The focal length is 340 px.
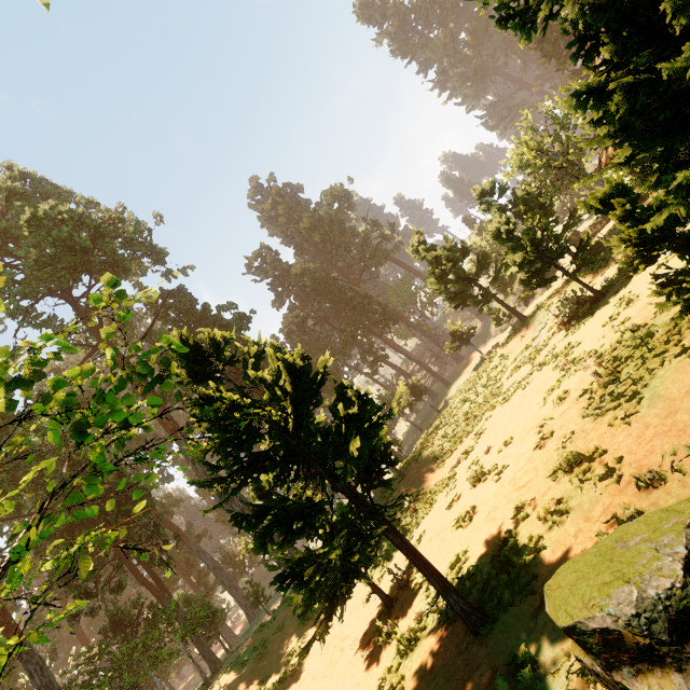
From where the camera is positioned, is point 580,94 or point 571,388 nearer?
point 580,94

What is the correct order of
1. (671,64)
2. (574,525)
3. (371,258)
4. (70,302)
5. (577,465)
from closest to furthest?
(671,64) → (574,525) → (577,465) → (70,302) → (371,258)

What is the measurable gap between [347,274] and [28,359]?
2238 inches

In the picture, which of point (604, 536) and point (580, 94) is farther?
point (604, 536)

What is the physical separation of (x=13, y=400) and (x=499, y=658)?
7837mm

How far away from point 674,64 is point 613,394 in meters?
8.37

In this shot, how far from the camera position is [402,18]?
79812mm

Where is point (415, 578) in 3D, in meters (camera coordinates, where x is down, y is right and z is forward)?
(7.39, 2.24, 10.92)

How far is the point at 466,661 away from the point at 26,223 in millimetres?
32470

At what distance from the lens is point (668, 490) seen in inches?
204

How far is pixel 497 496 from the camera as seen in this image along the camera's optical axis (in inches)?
399

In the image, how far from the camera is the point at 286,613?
18.1m

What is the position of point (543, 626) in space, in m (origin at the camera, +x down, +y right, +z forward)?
(4.38, 3.09, 5.36)

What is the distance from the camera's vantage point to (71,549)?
6.43 meters

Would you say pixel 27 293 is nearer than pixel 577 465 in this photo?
No

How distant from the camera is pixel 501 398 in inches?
719

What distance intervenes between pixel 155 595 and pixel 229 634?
952 inches

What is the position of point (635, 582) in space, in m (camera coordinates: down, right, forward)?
(2.04, 2.50, 2.97)

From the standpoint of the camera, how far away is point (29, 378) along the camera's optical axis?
3740mm

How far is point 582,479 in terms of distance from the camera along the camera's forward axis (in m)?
7.23

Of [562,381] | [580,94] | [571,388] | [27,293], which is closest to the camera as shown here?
[580,94]

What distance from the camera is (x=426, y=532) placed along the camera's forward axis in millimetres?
13391

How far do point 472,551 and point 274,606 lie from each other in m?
33.0
